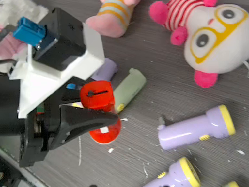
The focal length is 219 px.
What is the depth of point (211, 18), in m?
0.35
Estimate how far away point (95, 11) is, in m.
0.57
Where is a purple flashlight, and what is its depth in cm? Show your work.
Location: (196, 130)
Opposite edges: (159, 142), (231, 118)
Apparent span = √((231 - 159)² + (142 - 118)²) = 76 px
Real span ≈ 11.9 cm
Distance from the camera = focal length × real span / apparent span = 219 × 11.9 / 76 = 34.3 cm
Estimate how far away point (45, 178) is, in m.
0.45
